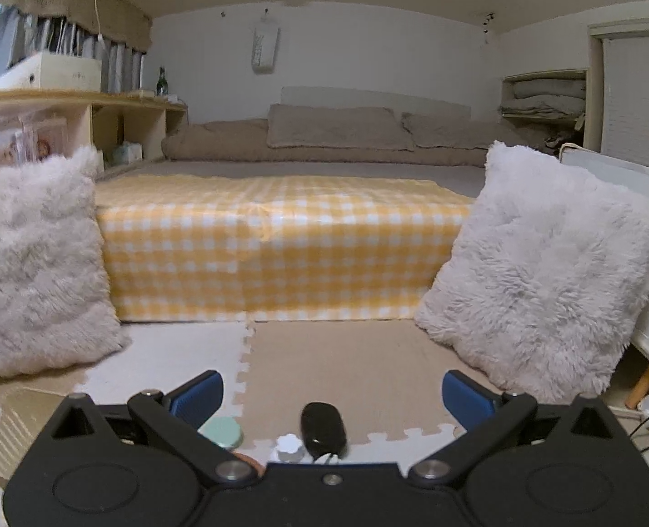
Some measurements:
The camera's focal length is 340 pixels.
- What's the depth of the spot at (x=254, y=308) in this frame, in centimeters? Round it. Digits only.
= 62
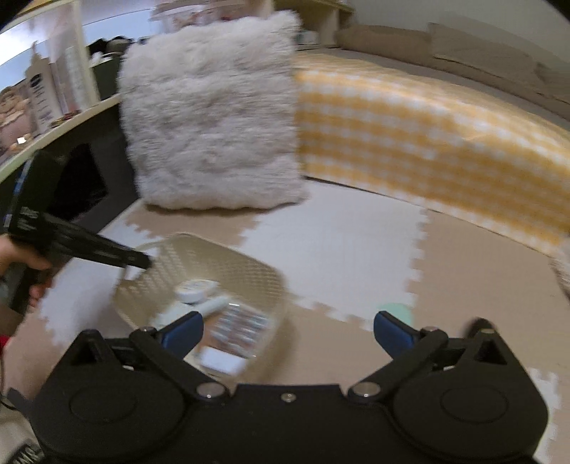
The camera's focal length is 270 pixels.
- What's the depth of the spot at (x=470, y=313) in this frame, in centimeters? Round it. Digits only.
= 31
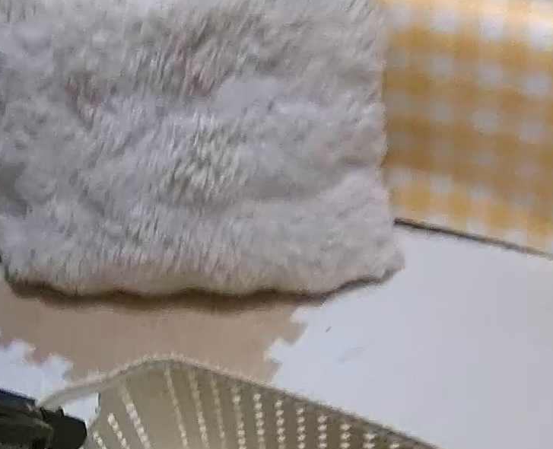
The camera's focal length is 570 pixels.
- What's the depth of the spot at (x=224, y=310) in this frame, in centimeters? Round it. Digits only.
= 46
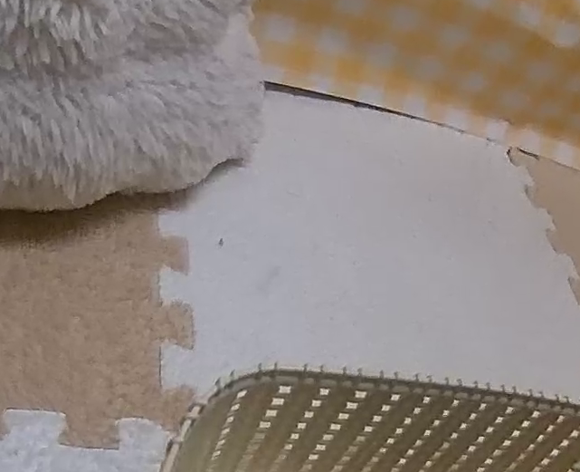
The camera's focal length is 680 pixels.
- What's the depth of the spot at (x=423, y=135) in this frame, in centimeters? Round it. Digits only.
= 52
